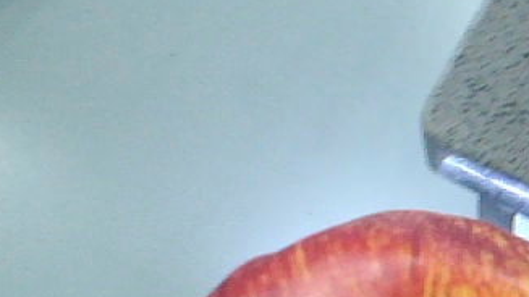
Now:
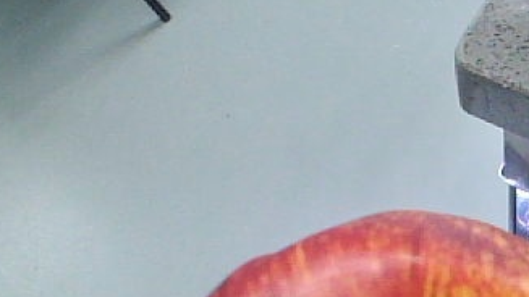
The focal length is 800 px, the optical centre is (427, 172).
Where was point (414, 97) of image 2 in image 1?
[371, 35]
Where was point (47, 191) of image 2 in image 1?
out of view
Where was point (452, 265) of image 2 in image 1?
moved
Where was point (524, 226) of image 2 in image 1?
hidden
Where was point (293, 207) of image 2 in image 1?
[245, 155]
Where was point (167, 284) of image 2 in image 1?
[114, 239]
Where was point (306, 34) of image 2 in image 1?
out of view
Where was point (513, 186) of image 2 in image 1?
hidden
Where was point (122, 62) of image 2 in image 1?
out of view
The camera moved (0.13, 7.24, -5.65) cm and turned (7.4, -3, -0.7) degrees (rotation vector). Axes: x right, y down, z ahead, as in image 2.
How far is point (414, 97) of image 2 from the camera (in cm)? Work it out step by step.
Match in image 1: (371, 35)
Lens distortion: small
With the camera's turn undone = (371, 35) rotated by (-7.4, 3, 0.7) degrees = (415, 139)
Shift in y = 139 - 97 = 42 px
Pixels from centre = 139 - 172 = -33 px
Depth = (focal length * move down - pixels from centre * move ahead) / shift = (800 * 7.24 - (-33) * (-5.65)) / 42 = (5792 - 186.45) / 42 = 5605.55 / 42 = 133.5 cm
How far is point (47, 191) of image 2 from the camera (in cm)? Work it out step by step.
Match in image 1: out of view, so can't triangulate
Depth ≈ 132.5 cm
